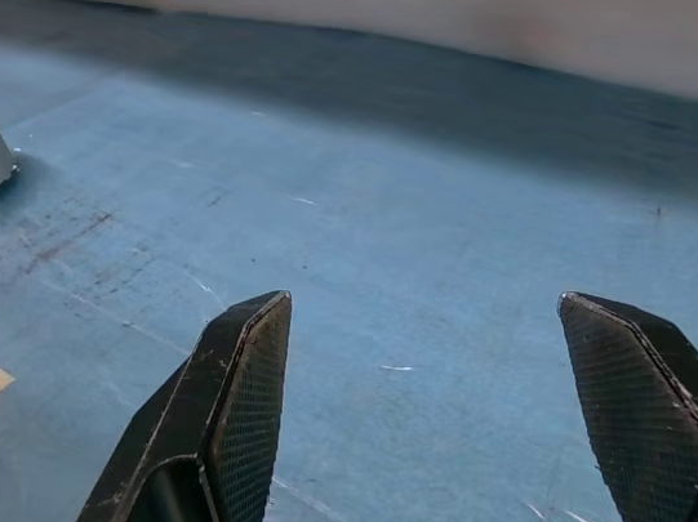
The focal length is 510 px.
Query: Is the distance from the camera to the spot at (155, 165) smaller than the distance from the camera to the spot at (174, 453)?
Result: no
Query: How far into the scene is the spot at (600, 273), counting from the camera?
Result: about 25.7 cm
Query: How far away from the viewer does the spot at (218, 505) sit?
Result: about 6.3 cm
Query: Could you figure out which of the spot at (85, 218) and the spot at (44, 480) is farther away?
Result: the spot at (85, 218)
